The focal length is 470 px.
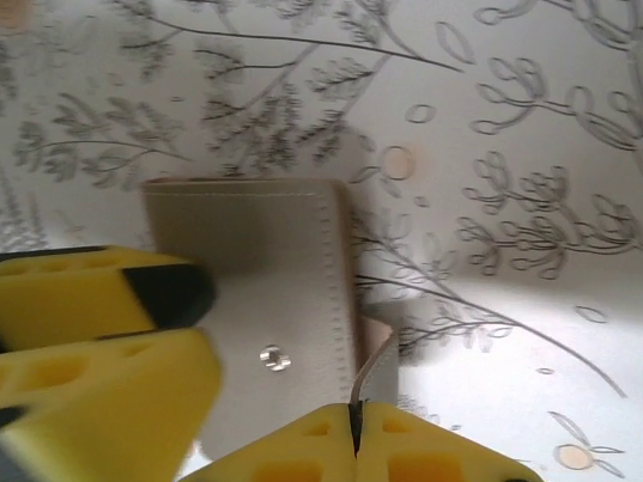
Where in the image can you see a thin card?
(367,376)

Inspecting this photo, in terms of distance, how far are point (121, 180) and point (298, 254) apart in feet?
0.314

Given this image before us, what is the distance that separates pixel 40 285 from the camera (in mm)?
130

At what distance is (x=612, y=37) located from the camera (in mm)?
87

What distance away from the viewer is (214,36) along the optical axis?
5.42 inches

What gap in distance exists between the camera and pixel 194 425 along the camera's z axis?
0.098 meters

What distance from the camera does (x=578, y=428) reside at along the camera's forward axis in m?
0.114

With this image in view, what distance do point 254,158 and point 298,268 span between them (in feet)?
0.135

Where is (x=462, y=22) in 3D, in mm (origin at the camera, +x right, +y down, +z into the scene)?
(31, -48, 101)

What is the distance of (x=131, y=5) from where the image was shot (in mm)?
151

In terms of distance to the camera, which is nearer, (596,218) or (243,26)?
(596,218)

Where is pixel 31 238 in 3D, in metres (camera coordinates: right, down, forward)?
(-0.140, -0.001, 0.232)

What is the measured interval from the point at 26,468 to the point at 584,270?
0.113m

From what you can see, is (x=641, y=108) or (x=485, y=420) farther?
(x=485, y=420)

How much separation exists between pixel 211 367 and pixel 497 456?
0.062m

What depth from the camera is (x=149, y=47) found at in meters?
0.152

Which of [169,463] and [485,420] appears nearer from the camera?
[169,463]

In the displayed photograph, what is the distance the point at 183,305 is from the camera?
14.2 centimetres
